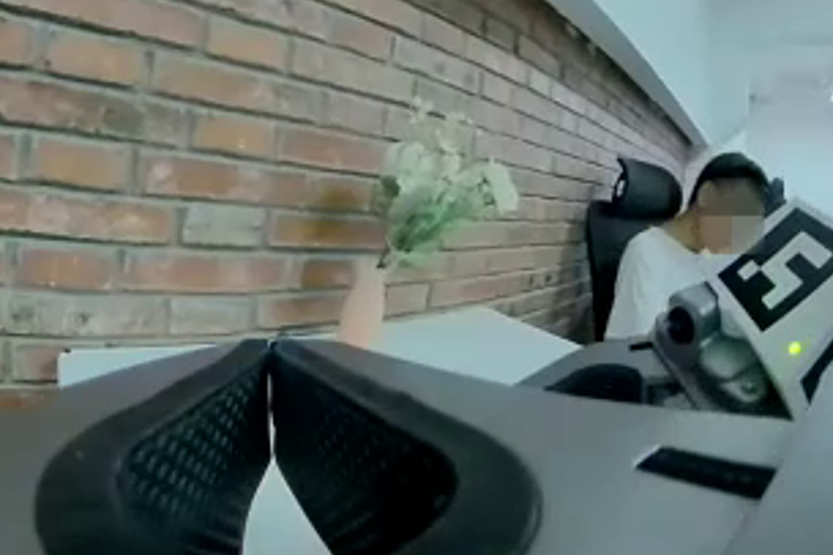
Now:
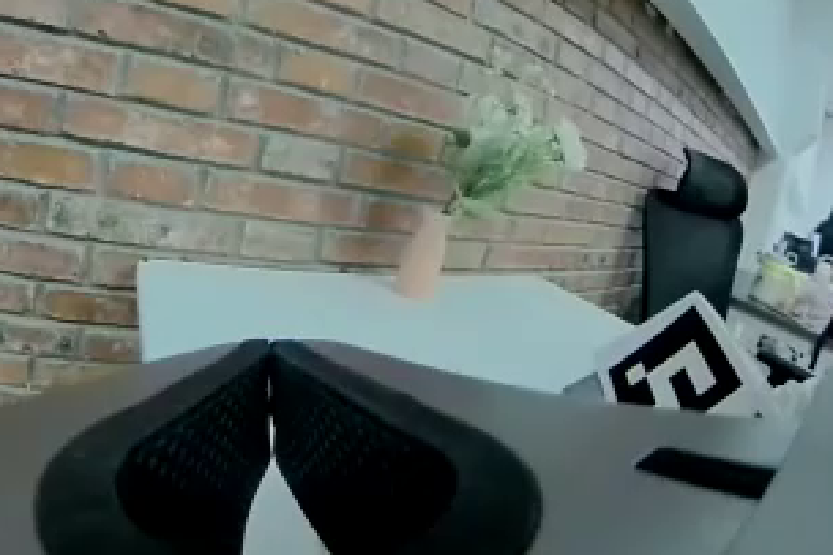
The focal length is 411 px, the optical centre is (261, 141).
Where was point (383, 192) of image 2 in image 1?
[316, 250]
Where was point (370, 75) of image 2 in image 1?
[290, 132]
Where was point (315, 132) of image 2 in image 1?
[237, 198]
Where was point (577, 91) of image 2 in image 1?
[505, 120]
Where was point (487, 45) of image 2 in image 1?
[410, 87]
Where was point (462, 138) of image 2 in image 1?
[391, 187]
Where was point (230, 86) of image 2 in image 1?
[141, 159]
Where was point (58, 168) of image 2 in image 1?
out of view
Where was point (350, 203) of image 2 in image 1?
[282, 266]
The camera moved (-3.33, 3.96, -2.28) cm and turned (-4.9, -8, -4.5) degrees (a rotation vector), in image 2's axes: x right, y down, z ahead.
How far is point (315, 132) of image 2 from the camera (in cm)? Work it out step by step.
In image 1: (237, 198)
Lens distortion: small
Corrected for the turn = (237, 198) rotated by (4.9, 8, 4.5) degrees = (291, 163)
Parallax in y = 163 − 132 = 31 px
Pixels from centre = 163 − 141 = 22 px
Depth = (focal length × move down − pixels from centre × move ahead) ÷ parallax = (411 × 3.96 − 22 × (-2.28)) ÷ 31 = (1627.56 − (-50.16)) ÷ 31 = 1677.72 ÷ 31 = 54.1 cm
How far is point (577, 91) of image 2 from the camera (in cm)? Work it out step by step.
In image 1: (505, 120)
Lens distortion: too large to triangulate
Depth by eye ≈ 71.7 cm
